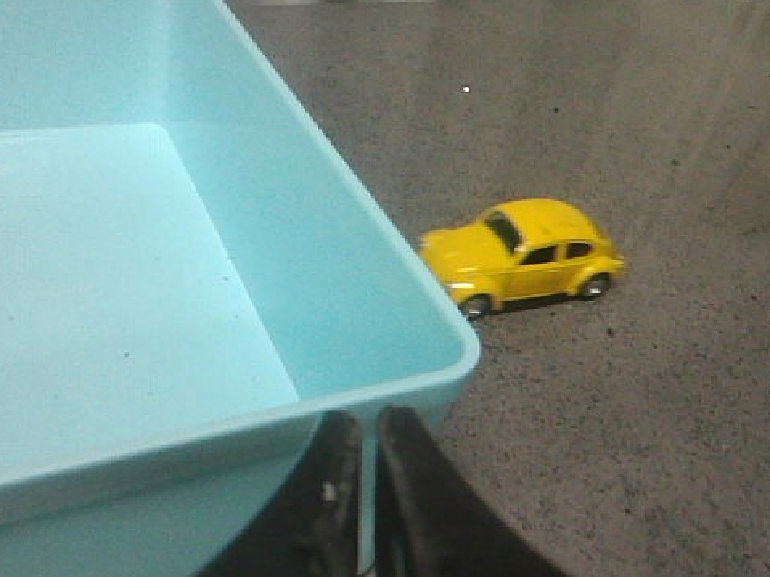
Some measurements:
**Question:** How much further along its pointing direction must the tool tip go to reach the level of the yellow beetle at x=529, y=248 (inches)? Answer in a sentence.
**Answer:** To be level with the yellow beetle at x=529, y=248, the gripper must still advance 9.3in.

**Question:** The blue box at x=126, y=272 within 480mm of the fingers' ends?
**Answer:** Yes

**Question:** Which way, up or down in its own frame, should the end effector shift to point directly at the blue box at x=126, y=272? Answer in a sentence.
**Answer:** In gripper coordinates, pointing straight at the blue box at x=126, y=272 requires the gripper to move down.

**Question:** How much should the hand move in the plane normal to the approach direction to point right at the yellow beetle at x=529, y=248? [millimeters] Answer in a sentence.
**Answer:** Aligning the claw with the yellow beetle at x=529, y=248 in the gripper's frame takes 76mm right and 38mm down.

